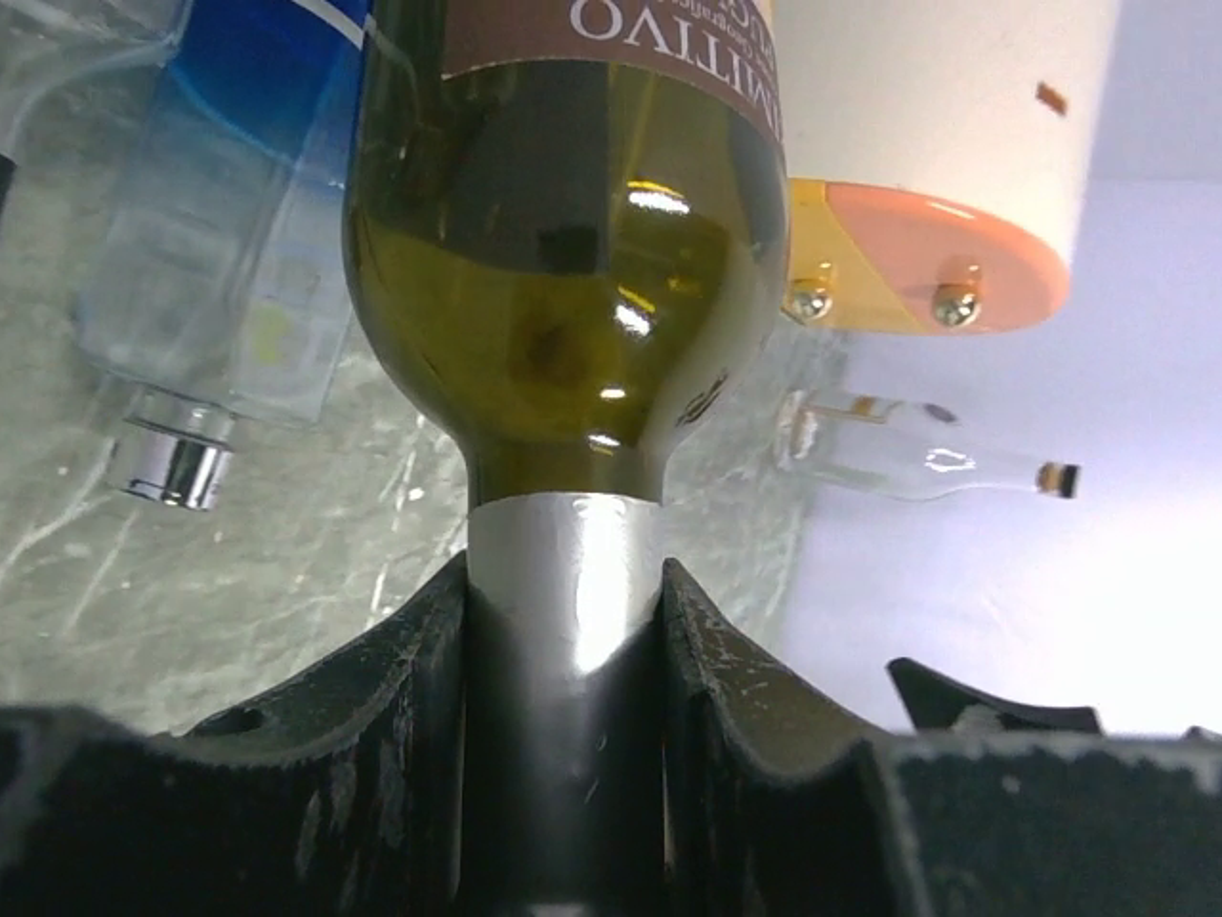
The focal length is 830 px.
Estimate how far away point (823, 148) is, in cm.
32.3
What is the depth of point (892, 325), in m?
0.492
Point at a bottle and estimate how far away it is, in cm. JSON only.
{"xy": [883, 447], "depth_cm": 76.0}
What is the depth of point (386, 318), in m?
0.132
